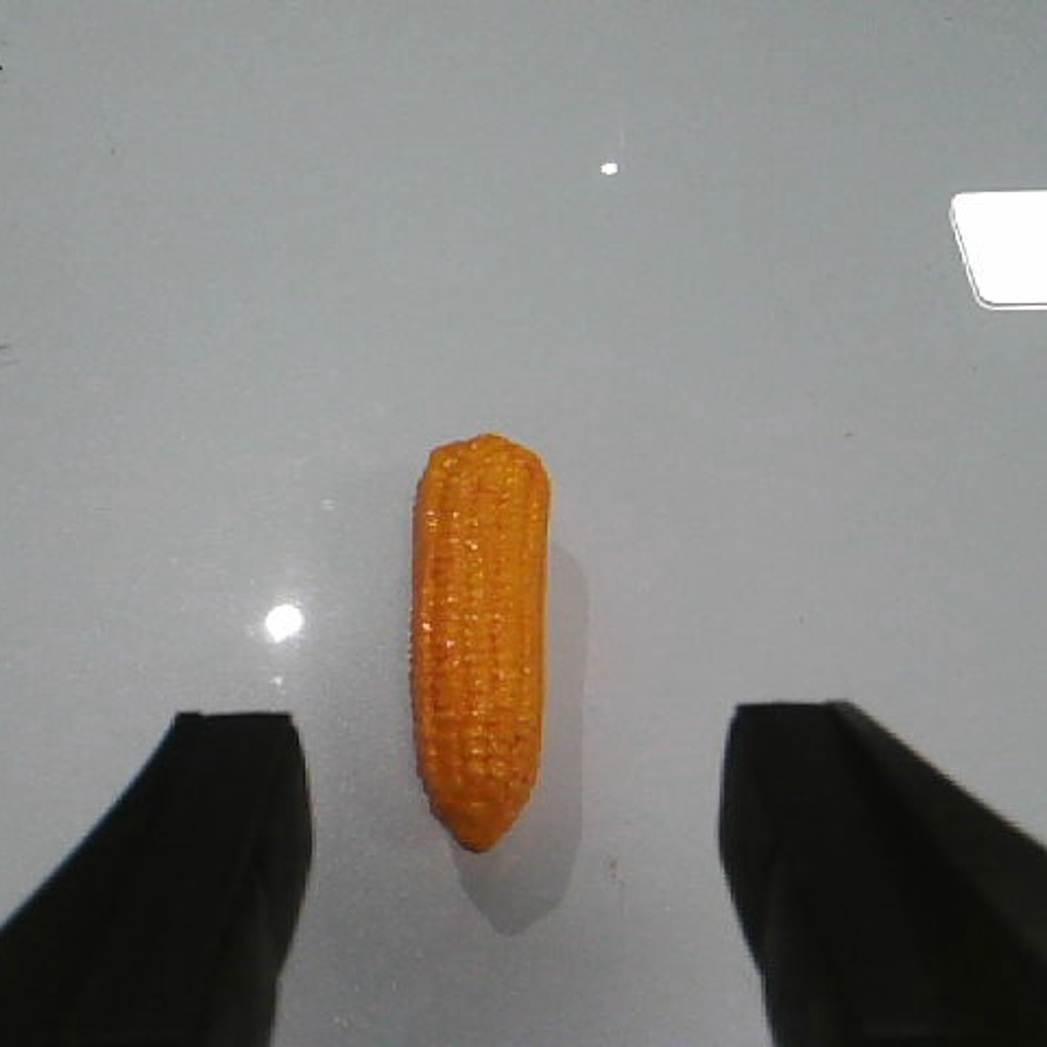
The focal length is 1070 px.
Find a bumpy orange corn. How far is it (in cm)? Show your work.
Position in the image: (483, 491)
Edge pixels: (471, 849), (484, 435)
Span in pixels = √((484 − 471)² + (849 − 435)²) = 414 px
Actual span ≈ 13.2 cm
Depth = focal length × actual span ÷ span in pixels = 1070 × 13.2 ÷ 414 = 34.1 cm
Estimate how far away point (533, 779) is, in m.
0.310
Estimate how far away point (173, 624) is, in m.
0.370
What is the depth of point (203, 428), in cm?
42.1
